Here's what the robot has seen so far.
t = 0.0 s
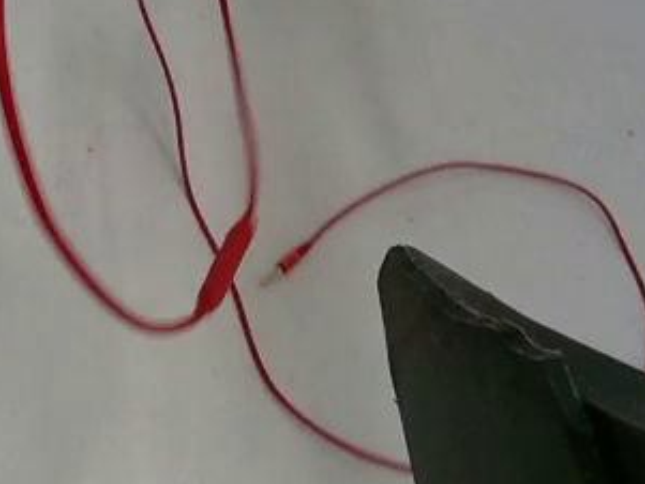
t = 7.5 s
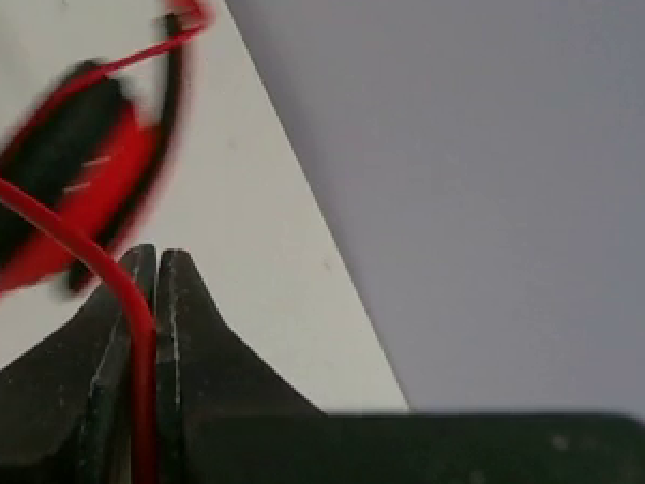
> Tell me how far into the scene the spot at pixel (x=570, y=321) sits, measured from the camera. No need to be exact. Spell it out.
twenty-five inches
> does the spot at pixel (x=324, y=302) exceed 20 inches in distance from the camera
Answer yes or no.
yes
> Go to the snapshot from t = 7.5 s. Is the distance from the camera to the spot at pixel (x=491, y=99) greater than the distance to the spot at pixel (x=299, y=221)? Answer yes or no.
no
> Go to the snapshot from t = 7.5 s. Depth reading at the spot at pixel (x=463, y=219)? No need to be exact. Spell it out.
twenty-six inches
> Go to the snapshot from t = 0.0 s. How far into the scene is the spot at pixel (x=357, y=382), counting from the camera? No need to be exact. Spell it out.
seventeen inches
